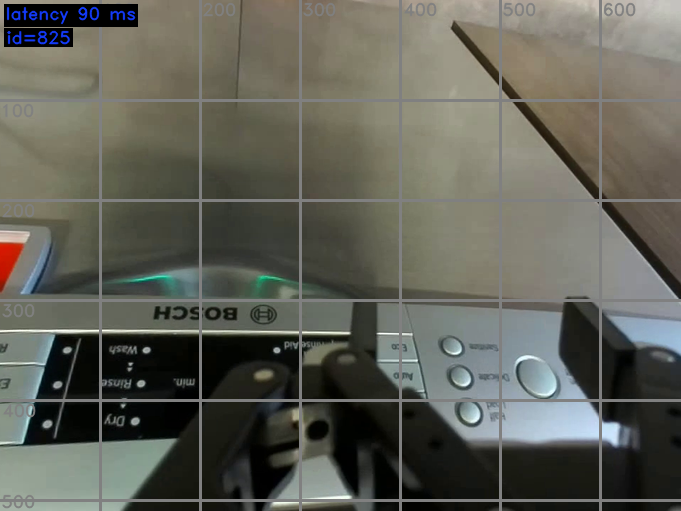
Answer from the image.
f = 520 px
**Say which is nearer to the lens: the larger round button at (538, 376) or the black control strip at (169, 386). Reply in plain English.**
Weighing the larger round button at (538, 376) against the black control strip at (169, 386) for camera distance, the nearer is the black control strip.

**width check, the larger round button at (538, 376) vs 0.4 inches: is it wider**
Yes

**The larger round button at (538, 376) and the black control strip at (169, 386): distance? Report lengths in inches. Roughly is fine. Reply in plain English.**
The distance of the larger round button at (538, 376) from the black control strip at (169, 386) is about 7 inches.

